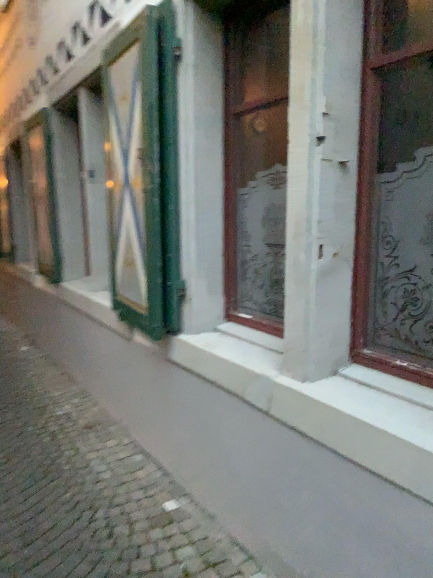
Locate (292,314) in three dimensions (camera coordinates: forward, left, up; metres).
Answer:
(1.65, -0.26, -0.09)

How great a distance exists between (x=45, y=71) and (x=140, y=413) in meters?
2.88

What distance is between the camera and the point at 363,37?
159cm

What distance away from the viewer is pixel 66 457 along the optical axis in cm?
289

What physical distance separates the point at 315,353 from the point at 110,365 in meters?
1.90

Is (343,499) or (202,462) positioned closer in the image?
(343,499)

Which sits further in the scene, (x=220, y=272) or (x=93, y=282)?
(x=93, y=282)

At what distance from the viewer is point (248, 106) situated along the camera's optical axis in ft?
7.76

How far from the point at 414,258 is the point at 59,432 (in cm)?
259

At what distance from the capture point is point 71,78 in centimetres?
339

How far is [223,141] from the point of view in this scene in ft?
7.61

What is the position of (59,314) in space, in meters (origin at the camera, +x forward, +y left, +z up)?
(4.43, 1.42, -0.23)

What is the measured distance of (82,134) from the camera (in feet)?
11.7

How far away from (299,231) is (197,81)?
1027 mm

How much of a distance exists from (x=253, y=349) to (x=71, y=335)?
2386mm

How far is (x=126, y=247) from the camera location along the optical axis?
2.53 meters

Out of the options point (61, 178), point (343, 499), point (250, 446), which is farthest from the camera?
point (61, 178)

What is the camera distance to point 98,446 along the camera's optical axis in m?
3.00

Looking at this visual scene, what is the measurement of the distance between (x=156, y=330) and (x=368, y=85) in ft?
4.58

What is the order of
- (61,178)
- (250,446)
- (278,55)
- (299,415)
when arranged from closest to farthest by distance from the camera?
(299,415), (250,446), (278,55), (61,178)

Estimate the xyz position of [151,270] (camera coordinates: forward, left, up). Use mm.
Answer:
(2309, 306, 87)

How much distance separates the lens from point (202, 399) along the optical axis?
2.17 meters

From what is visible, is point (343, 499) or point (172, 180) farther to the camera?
point (172, 180)
